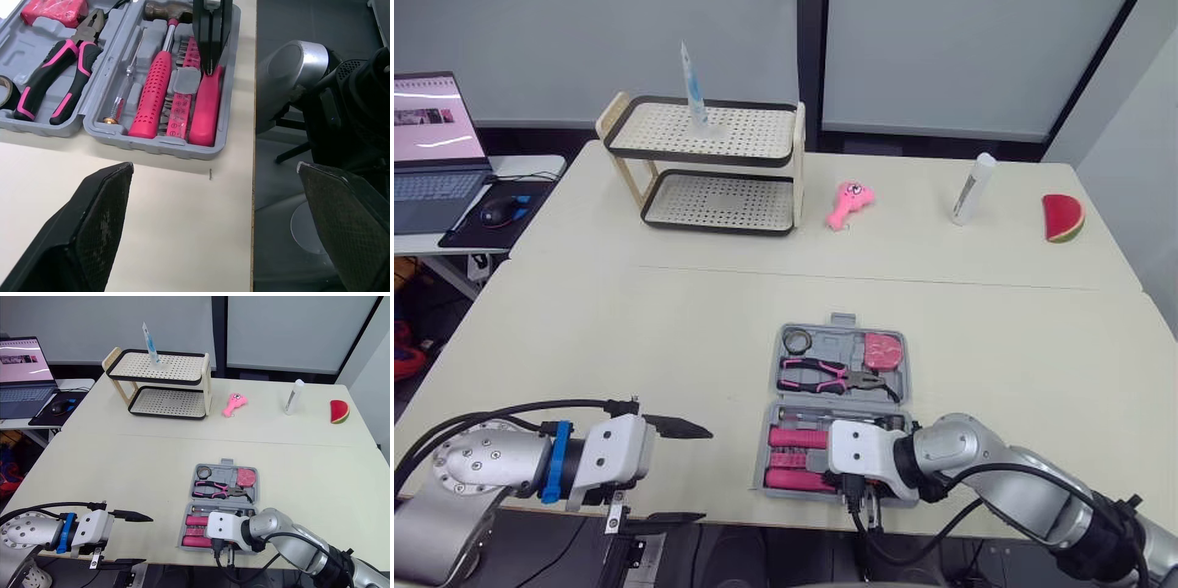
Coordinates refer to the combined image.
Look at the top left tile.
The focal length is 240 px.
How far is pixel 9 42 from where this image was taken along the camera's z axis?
9.84 inches

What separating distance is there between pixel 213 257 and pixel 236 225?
30 millimetres

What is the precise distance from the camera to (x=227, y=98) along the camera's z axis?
213 millimetres

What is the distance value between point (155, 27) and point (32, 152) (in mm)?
174

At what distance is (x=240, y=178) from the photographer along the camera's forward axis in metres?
0.202

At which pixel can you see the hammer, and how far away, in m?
(157, 79), 0.223 m

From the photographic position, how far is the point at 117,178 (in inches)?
3.25

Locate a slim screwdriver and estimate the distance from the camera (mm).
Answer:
(125, 79), 231 mm

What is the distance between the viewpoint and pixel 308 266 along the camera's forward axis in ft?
0.781

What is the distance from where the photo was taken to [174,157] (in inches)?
8.25

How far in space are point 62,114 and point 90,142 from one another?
32mm

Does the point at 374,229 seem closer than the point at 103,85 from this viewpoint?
Yes

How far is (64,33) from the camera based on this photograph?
0.833ft

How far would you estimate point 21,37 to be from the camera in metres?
0.258

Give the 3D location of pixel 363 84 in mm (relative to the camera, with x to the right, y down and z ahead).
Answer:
(153, -58, 219)

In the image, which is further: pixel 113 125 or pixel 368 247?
pixel 113 125

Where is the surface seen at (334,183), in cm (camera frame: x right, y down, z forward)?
(4.4, 1.1, 7.7)

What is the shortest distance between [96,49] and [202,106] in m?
0.126

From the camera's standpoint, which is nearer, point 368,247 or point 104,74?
point 368,247
